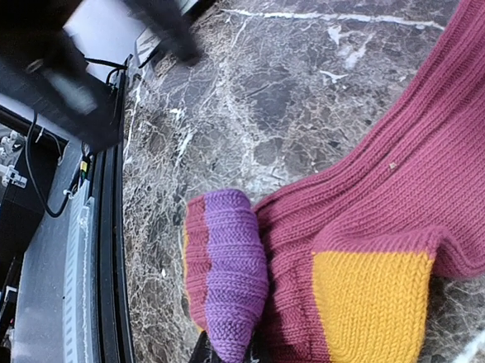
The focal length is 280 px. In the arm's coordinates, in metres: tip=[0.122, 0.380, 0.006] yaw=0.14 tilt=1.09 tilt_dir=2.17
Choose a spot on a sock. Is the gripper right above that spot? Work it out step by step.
Sock: at (226, 271)
Spot straight below the gripper: (250, 341)
Offset right in the picture ~ 0.011 m (as if seen from straight overhead; perspective puts the point's pixel left of the landing spot)
Offset up in the picture ~ 0.023 m
Picture right, in the arm's axes = (cos(yaw), sin(yaw)) = (cos(0.14), sin(0.14)) = (0.990, 0.140)
Picture up, in the arm's axes = (-sin(yaw), cos(yaw)) = (-0.140, 0.990)
Move = offset right * picture right + offset up * picture up = 0.011 * (0.990, 0.140) + 0.023 * (-0.140, 0.990) = (0.008, 0.024) m
Goal = tip + move = (0.122, 0.380) + (0.008, 0.024) = (0.130, 0.404) m
Distance to move = sqrt(0.008**2 + 0.024**2) = 0.025 m
Lined up (within 0.02 m)? 0.025 >= 0.02, so no
